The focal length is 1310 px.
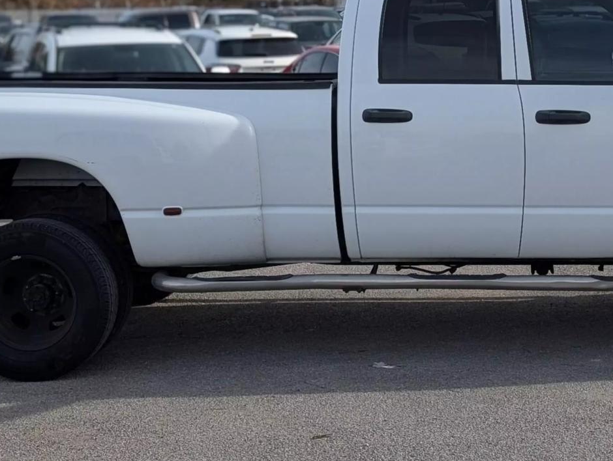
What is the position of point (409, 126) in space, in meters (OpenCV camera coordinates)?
(0.50, -0.51, 6.36)

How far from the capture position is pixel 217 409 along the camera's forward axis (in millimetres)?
6119

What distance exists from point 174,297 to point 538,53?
3.15 metres

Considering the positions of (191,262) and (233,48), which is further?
(233,48)

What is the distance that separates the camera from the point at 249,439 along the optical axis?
18.6ft

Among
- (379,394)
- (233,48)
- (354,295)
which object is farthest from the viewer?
(233,48)

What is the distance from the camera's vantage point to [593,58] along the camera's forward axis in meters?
6.43

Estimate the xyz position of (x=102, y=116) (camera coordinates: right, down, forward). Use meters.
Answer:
(-1.00, -0.56, 6.53)

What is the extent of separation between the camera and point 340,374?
21.6 ft

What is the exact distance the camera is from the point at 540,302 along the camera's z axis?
315 inches

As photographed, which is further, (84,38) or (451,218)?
(84,38)

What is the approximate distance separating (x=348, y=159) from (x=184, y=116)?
83cm

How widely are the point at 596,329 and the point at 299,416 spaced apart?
2.12m

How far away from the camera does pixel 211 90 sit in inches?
259

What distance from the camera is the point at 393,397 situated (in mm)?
6154

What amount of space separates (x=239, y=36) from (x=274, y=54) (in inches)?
24.3

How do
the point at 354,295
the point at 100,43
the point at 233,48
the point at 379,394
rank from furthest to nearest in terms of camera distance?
the point at 233,48
the point at 100,43
the point at 354,295
the point at 379,394

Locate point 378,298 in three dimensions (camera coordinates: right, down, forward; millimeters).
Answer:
(456, 429, 8331)

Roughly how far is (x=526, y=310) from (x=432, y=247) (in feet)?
4.87

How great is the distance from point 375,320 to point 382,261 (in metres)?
1.15

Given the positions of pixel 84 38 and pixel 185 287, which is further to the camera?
pixel 84 38

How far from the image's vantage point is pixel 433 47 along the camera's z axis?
6.50m

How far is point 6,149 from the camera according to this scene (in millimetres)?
6564
